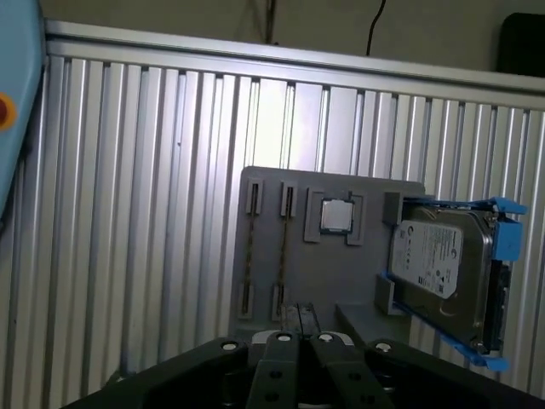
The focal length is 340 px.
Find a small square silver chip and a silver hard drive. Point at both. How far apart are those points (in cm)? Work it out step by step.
Small square silver chip: at (336, 216), depth: about 35.7 cm
Silver hard drive: at (438, 265), depth: about 28.0 cm
Offset in the image plane: about 8.1 cm
Depth offset = 35.7 - 28.0 = 7.7 cm
Distance = sqrt(offset in the image plane^2 + depth offset^2) = sqrt(8.1^2 + 7.7^2) = 11.2 cm
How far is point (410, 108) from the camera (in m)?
0.38
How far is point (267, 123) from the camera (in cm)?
36.8
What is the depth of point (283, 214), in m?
0.34
